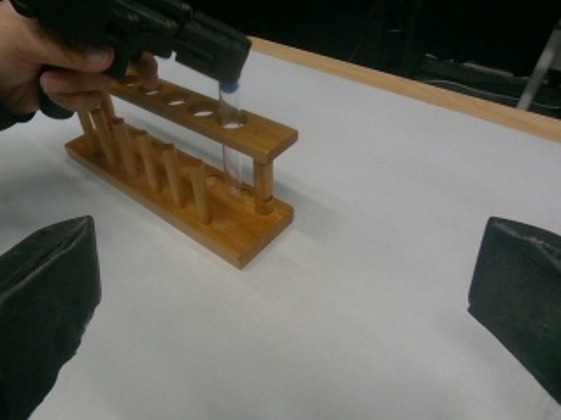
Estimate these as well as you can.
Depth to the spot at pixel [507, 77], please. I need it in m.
1.944 m.
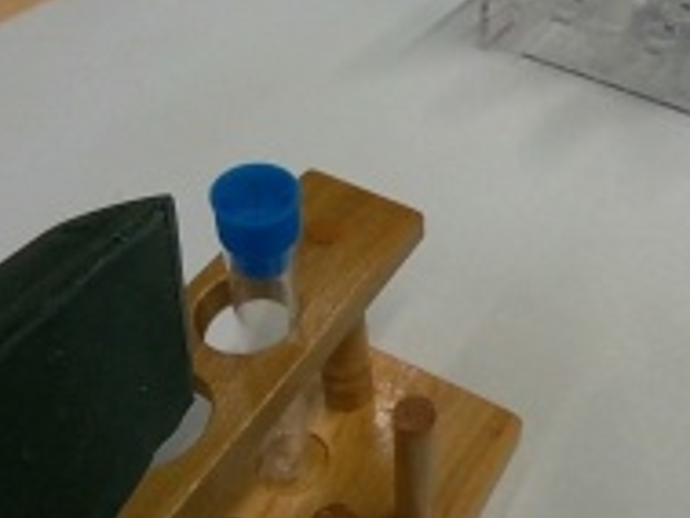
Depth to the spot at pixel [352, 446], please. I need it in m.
0.235 m.
